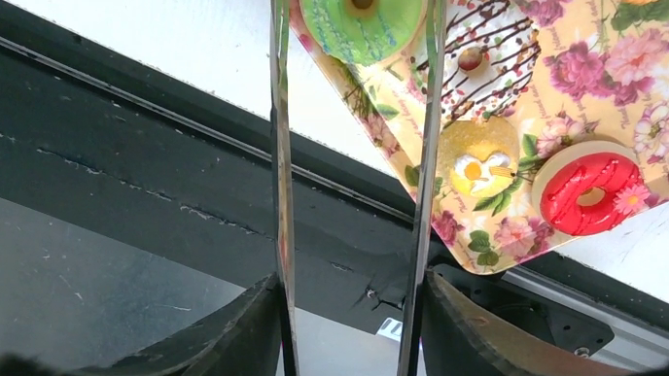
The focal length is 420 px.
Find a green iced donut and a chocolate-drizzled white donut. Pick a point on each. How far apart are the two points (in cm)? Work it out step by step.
Green iced donut: pixel (363, 20), depth ≈ 21.9 cm
Chocolate-drizzled white donut: pixel (472, 50), depth ≈ 22.6 cm
Difference across the image ≈ 6.0 cm
Depth difference = 22.6 - 21.9 = 0.7 cm
Distance = sqrt(difference across the image^2 + depth difference^2) = sqrt(6.0^2 + 0.7^2) = 6.0 cm
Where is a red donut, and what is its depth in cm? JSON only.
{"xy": [589, 189], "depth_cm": 28.1}
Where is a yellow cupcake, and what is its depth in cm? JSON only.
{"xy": [479, 164], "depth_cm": 26.1}
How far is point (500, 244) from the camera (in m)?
0.340
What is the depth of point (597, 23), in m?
0.239
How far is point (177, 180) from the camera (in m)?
0.328
